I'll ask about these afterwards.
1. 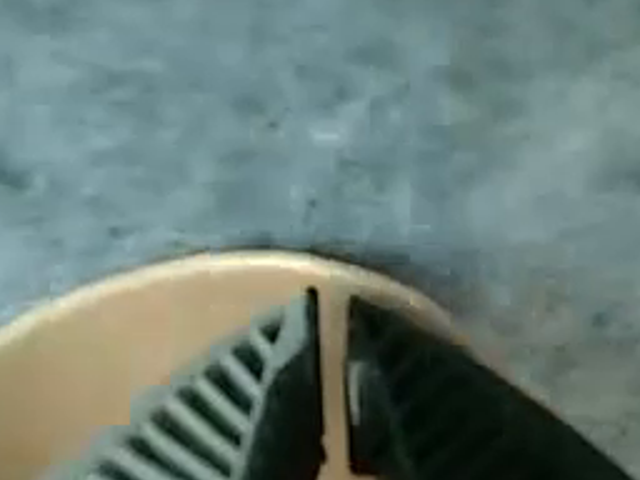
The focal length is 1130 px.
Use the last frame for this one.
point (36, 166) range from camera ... 0.119 m.
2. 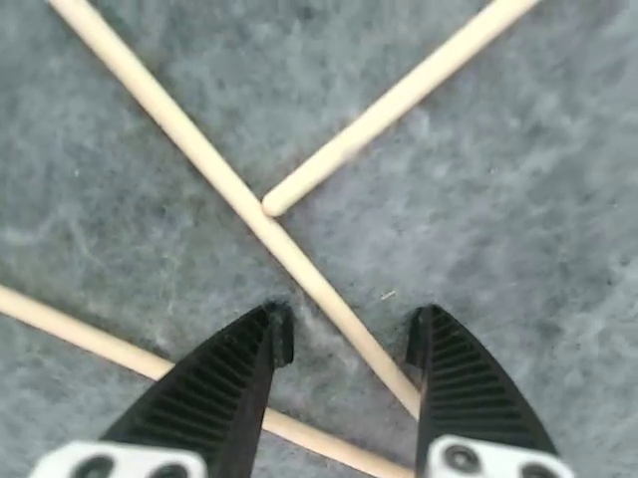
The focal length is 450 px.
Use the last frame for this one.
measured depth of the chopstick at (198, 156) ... 0.102 m.
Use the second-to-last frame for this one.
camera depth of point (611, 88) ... 0.127 m.
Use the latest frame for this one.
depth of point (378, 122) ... 0.100 m.
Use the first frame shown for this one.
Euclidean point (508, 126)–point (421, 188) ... 0.013 m.
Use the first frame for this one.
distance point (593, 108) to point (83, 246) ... 0.059 m.
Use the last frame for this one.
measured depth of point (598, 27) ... 0.097 m.
